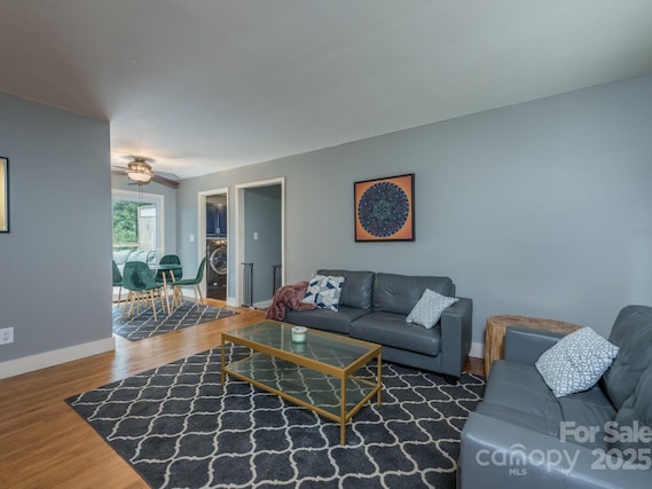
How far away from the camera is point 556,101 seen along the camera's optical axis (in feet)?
8.67

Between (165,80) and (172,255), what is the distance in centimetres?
363

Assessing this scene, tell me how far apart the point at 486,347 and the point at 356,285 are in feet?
4.51

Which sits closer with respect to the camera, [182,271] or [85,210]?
[85,210]

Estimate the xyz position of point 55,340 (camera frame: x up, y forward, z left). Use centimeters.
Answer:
(-90, 268, 254)

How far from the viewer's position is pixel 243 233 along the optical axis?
508 centimetres

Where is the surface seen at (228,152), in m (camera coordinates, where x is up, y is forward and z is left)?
(1.30, 4.19, 1.40)

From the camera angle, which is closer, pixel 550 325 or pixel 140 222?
pixel 550 325

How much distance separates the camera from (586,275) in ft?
8.43

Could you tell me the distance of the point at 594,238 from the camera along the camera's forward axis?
253 cm

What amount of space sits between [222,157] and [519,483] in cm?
457

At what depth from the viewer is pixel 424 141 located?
328cm

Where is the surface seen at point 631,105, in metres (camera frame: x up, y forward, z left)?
(1.06, 2.40, -2.32)

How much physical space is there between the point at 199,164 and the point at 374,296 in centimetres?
356

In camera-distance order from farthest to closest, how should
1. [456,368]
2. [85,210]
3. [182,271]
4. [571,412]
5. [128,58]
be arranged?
[182,271] > [85,210] > [456,368] > [128,58] > [571,412]

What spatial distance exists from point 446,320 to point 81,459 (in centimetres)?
248

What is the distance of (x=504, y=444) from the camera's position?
3.05ft

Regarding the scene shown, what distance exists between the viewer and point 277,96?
257cm

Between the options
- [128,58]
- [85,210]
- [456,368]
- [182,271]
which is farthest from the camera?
[182,271]

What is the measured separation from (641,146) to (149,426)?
13.1 feet

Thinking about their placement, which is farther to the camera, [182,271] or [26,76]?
[182,271]

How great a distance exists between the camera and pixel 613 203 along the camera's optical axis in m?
2.47

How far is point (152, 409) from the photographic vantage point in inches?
79.1
